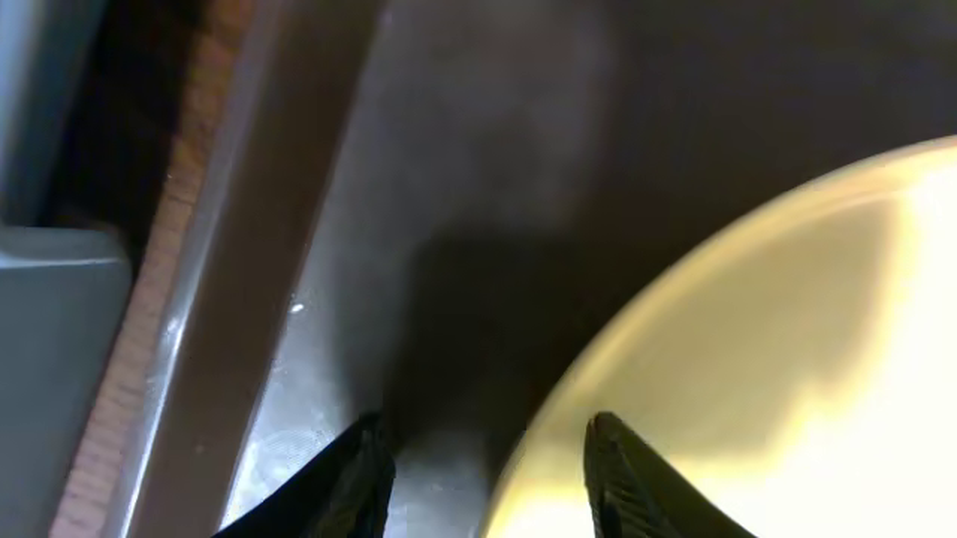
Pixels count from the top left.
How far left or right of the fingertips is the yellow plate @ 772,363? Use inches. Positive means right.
+2.2

